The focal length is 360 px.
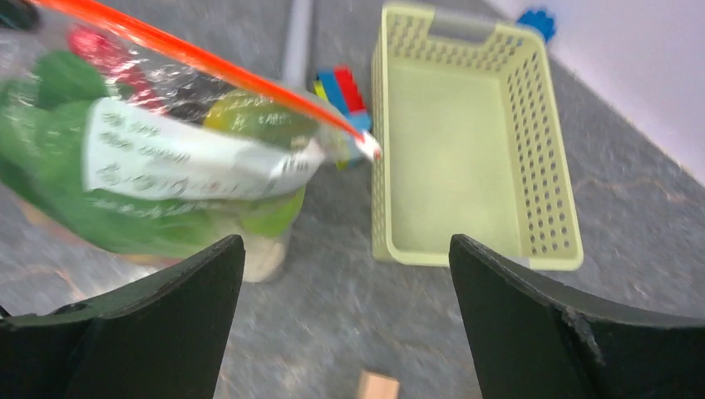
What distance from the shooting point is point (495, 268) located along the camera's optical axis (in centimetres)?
10.4

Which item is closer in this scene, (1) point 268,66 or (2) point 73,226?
(2) point 73,226

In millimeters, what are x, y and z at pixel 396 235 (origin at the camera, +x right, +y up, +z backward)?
(53, -40, -412)

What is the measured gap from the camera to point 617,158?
1.716ft

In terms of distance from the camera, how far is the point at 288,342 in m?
0.356

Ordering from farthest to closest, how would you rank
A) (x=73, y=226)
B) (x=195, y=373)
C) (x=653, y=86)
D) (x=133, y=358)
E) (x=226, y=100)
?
1. (x=653, y=86)
2. (x=73, y=226)
3. (x=226, y=100)
4. (x=195, y=373)
5. (x=133, y=358)

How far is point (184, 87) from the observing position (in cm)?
18.8

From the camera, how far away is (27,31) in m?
0.181

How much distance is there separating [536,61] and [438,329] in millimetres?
343

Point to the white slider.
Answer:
[370,150]

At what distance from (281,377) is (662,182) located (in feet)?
1.952

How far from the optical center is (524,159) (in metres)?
0.448

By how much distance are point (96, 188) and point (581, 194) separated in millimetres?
541

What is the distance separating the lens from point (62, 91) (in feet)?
0.610

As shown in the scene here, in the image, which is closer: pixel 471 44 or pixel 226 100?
pixel 226 100

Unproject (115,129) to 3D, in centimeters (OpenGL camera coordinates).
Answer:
(-12.0, 3.6, -18.1)

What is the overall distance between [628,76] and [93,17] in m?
0.655

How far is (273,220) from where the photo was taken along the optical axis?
0.907ft
